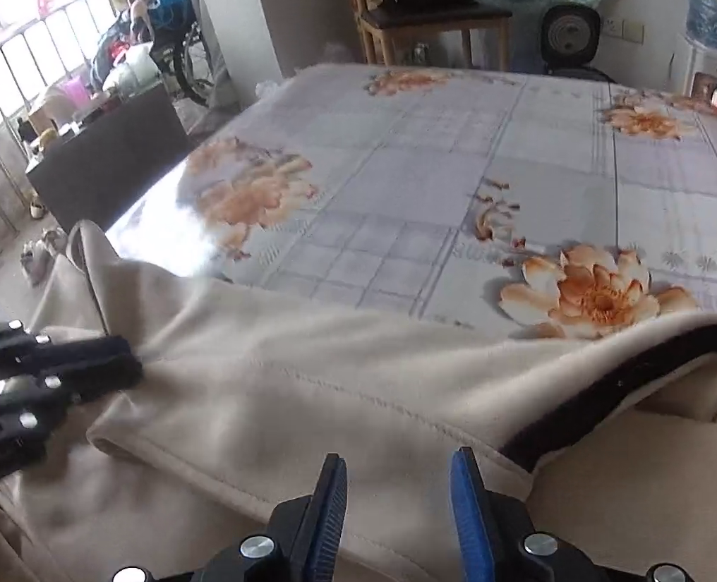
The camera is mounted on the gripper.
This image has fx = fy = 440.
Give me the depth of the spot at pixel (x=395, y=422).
5.6 inches.
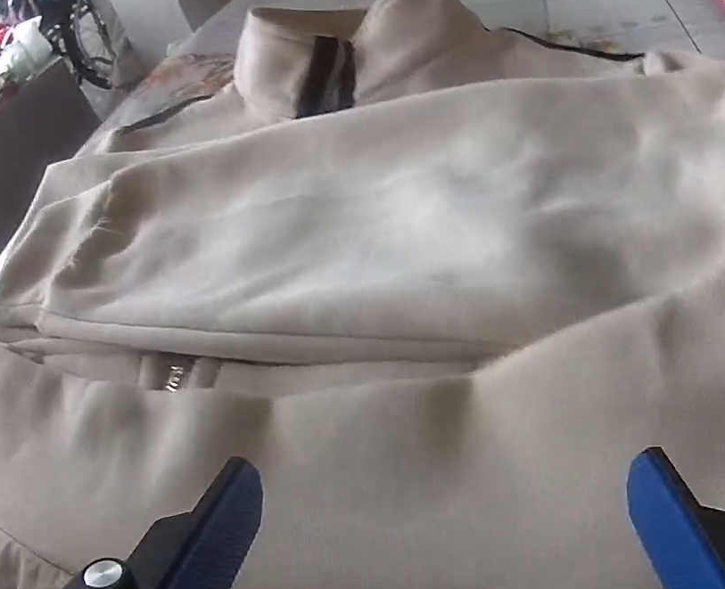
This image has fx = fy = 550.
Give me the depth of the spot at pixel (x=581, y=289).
6.8 inches.
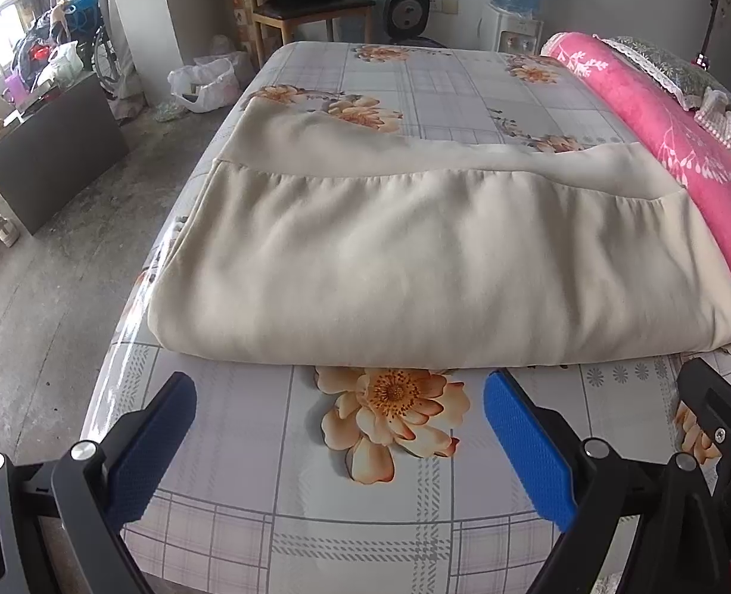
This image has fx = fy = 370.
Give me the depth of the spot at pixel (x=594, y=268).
8.6 inches.
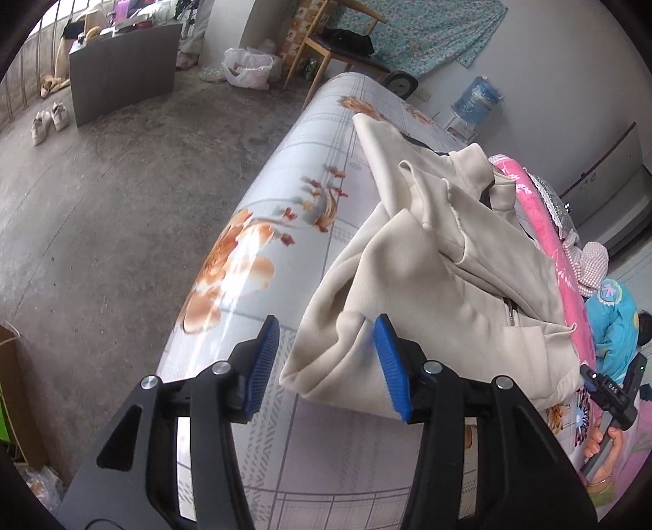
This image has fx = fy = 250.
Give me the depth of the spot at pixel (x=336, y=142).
10.3 inches.
